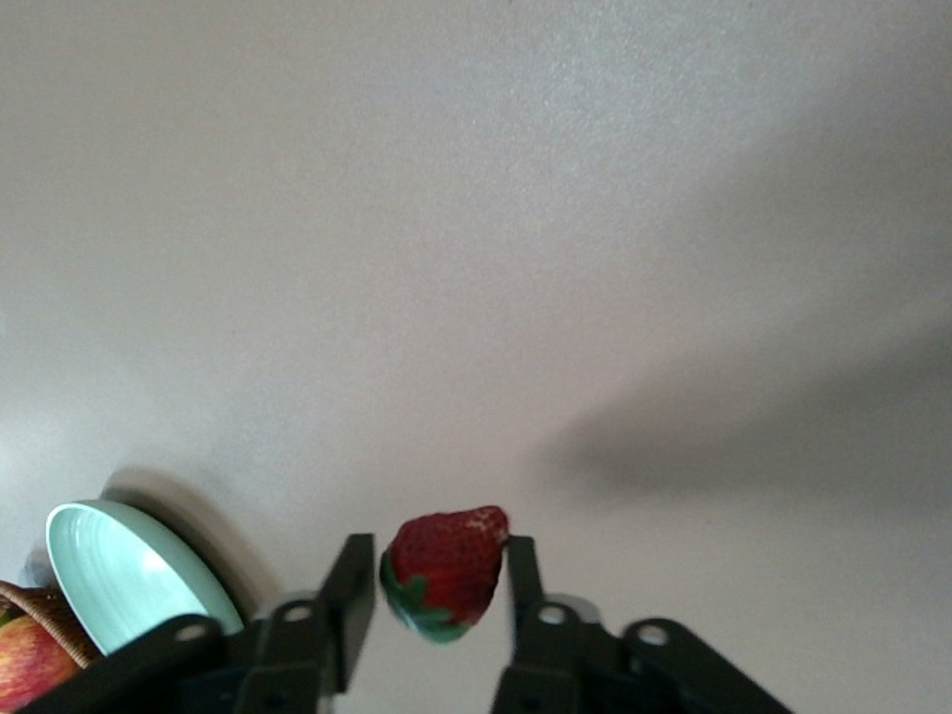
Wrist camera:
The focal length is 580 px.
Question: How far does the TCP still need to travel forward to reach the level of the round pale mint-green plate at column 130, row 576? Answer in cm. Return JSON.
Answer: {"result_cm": 20.4}

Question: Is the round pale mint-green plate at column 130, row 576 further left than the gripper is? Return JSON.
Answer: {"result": true}

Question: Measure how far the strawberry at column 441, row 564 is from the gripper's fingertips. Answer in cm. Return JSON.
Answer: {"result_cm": 2.4}

